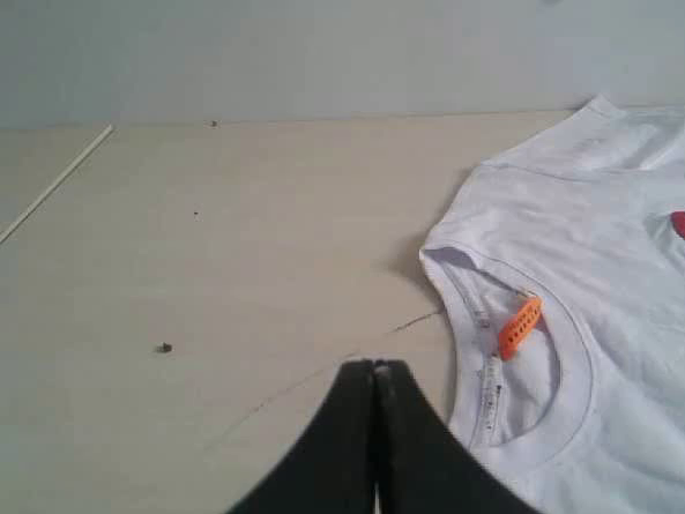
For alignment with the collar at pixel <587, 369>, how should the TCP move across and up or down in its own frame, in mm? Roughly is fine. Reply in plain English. It's 128 millimeters to the right and 111 millimeters down.
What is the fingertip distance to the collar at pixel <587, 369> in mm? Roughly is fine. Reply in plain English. Around 255 millimeters to the collar at pixel <587, 369>.
